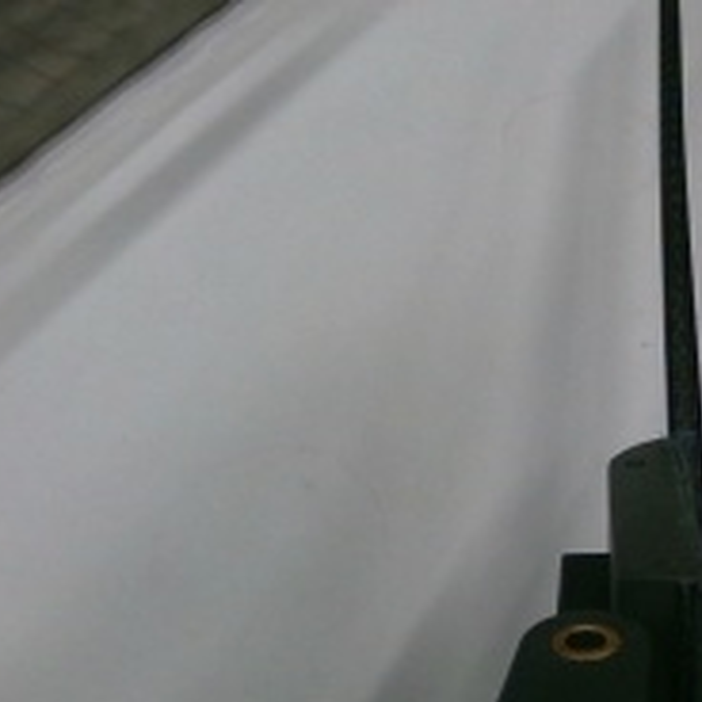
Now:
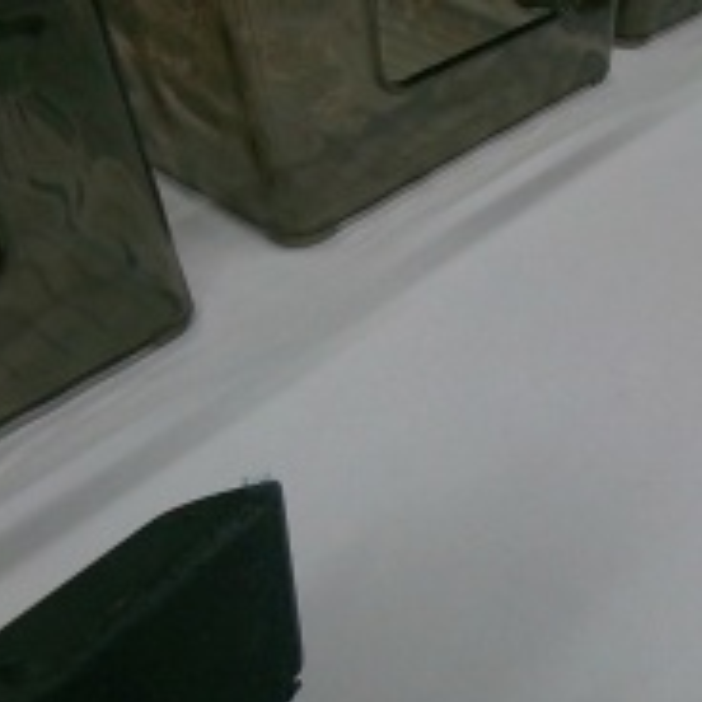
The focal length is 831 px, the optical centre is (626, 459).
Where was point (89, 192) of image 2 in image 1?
out of view
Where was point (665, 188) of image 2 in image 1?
[377, 132]
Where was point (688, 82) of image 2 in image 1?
out of view
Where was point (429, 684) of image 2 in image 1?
out of view
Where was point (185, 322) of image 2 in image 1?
out of view
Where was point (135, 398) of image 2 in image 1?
out of view
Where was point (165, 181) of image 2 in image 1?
out of view
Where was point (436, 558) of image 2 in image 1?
out of view
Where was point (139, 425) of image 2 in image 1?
out of view
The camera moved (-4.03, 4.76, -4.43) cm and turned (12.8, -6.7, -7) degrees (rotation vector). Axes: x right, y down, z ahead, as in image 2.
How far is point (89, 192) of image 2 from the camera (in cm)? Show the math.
Match in image 1: out of view, so can't triangulate
Depth ≈ 16.0 cm
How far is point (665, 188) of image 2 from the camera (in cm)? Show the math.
Match in image 1: (377, 132)
Lens distortion: small
Without the rotation = (377, 132) rotated by (-12.8, 6.7, 7) degrees = (519, 318)
Disparity in x = 519 - 665 = -146 px
Pixels from centre = 519 - 626 = -107 px
Depth = (focal length × move right - pixels from centre × move ahead) / disparity = (831 × (-4.03) - (-107) × (-4.43)) / (-146) = (-3348.93 - 474.01) / (-146) = -3822.94 / (-146) = 26.2 cm
